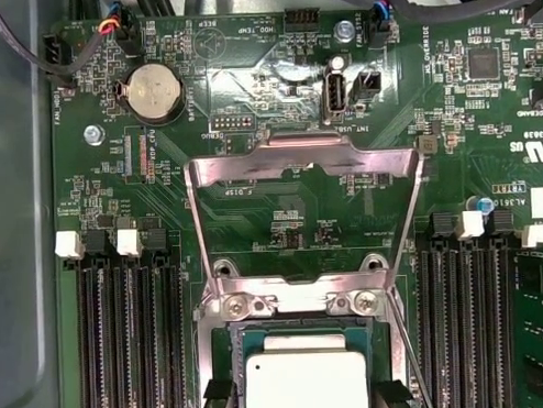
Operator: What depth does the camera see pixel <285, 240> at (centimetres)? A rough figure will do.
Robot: 16 centimetres
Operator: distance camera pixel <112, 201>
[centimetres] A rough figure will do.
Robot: 16 centimetres
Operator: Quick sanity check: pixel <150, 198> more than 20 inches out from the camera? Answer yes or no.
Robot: no
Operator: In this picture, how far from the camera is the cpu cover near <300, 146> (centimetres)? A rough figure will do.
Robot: 16 centimetres
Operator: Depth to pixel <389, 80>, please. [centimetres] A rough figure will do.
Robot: 16 centimetres
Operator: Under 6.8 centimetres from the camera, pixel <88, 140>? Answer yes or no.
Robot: no
